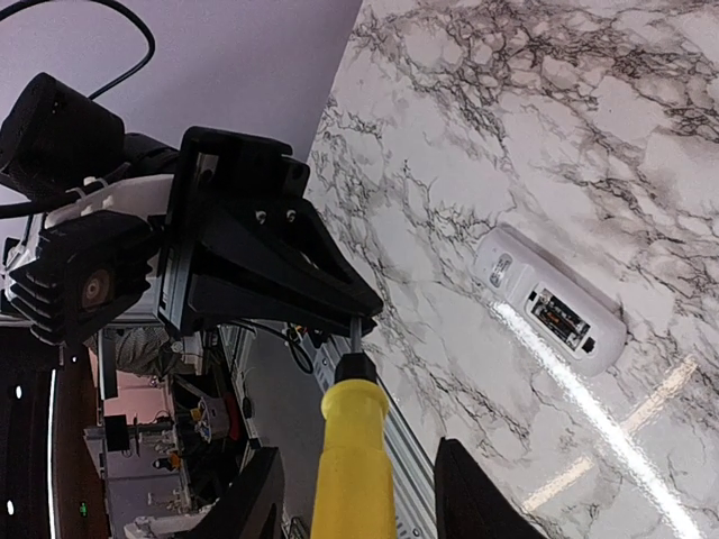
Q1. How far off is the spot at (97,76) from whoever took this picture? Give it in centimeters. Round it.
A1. 46cm

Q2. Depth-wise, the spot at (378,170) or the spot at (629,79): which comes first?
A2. the spot at (629,79)

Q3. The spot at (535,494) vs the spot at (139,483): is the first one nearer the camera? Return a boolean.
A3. true

